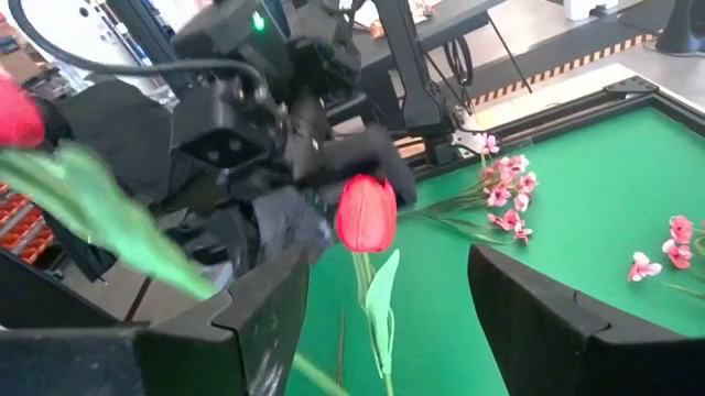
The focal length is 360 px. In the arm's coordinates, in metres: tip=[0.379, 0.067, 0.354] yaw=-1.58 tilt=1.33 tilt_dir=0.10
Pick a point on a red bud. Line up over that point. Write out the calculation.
Red bud: pixel (366, 212)
Spot straight below the gripper: below the picture
Offset right in the picture ≈ -0.023 m
Offset up in the picture ≈ 0.079 m
Picture right, in the arm's axes = (cos(yaw), sin(yaw)) = (cos(-1.58), sin(-1.58)) = (-0.009, -1.000)
Picture up, in the arm's axes = (-sin(yaw), cos(yaw)) = (1.000, -0.009)
Move = offset right × picture right + offset up × picture up = -0.023 × (-0.009, -1.000) + 0.079 × (1.000, -0.009) = (0.079, 0.022) m
New position = tip + move = (0.379, 0.067) + (0.079, 0.022) = (0.458, 0.089) m
Distance to move = √(0.079² + 0.022²) = 0.082 m
Lined up already (within 0.02 m)? 0.082 ≥ 0.02, so no
